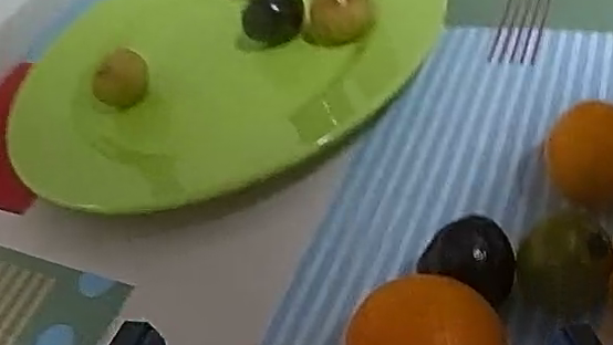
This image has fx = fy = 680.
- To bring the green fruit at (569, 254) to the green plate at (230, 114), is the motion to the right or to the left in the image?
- Left
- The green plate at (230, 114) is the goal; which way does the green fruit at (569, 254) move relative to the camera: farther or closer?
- Farther
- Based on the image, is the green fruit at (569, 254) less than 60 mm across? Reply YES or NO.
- YES
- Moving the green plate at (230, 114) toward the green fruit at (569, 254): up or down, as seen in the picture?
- Down
